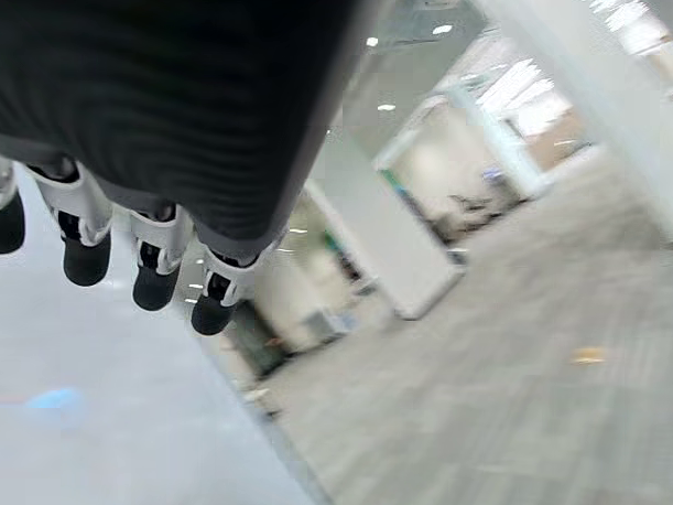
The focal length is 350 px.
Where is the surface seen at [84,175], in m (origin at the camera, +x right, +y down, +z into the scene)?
(-0.083, -0.025, 0.113)

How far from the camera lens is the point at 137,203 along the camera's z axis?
7.6 cm

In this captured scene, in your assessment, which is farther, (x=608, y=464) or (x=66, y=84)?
(x=608, y=464)

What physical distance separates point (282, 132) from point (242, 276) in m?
0.076

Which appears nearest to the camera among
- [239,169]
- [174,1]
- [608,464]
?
[174,1]

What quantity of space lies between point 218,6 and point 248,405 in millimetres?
628

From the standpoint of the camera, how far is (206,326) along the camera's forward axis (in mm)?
151

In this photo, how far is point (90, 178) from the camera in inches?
4.57

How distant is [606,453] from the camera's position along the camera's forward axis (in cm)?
90.6

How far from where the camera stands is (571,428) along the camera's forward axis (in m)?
1.044

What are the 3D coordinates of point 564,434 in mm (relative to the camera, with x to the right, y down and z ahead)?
(678, 544, 1039)

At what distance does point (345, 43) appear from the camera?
4.8 centimetres

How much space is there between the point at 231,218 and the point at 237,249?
0.015 metres

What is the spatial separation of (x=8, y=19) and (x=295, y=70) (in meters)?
0.036

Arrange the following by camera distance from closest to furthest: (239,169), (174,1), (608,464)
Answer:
(174,1) < (239,169) < (608,464)

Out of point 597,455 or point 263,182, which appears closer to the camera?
point 263,182

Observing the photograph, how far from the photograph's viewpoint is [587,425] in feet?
3.352

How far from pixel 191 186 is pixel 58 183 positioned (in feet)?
0.263

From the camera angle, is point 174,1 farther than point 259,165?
No

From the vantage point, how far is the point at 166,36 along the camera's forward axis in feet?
0.128

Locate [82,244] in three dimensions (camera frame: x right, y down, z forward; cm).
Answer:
(-10.4, -0.3, 14.0)

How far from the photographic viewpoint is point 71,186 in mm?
114
